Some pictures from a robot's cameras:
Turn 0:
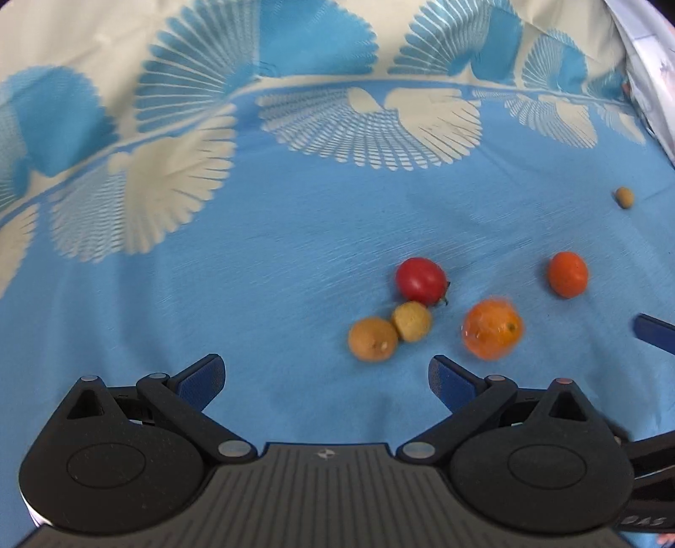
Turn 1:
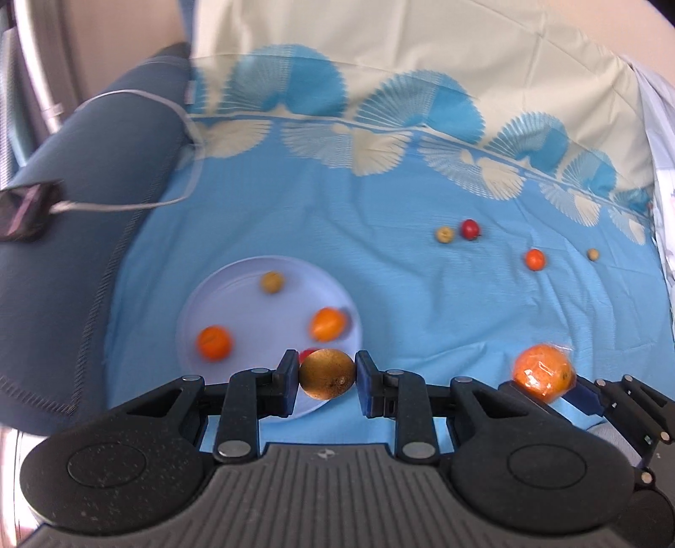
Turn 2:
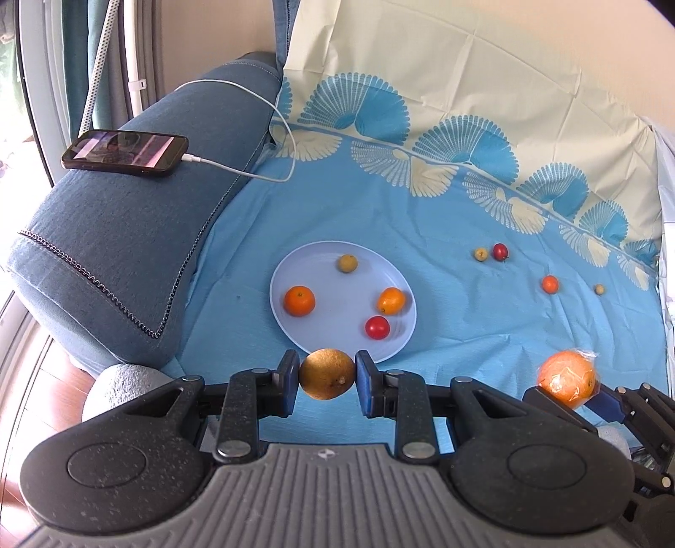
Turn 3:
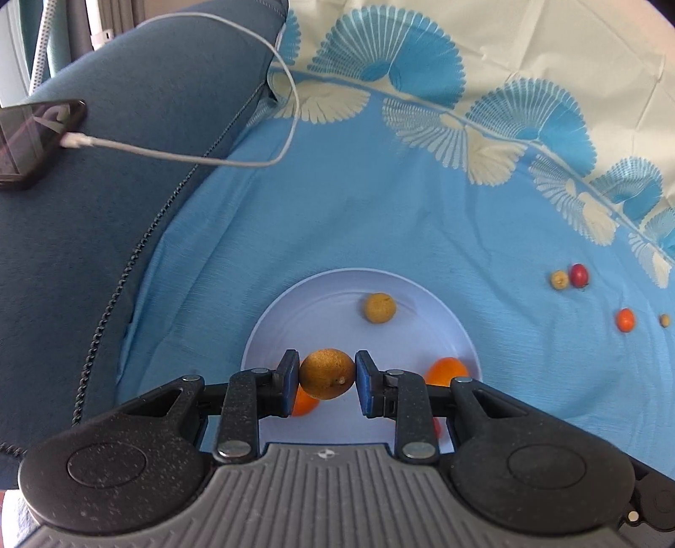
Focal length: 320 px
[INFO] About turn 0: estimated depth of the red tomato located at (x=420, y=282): 180 mm
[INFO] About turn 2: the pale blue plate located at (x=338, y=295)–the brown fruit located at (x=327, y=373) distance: 290 mm
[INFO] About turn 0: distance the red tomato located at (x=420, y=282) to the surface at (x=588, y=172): 312 mm
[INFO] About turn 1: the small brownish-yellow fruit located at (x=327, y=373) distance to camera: 130 mm
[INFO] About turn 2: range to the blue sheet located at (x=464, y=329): 428 mm
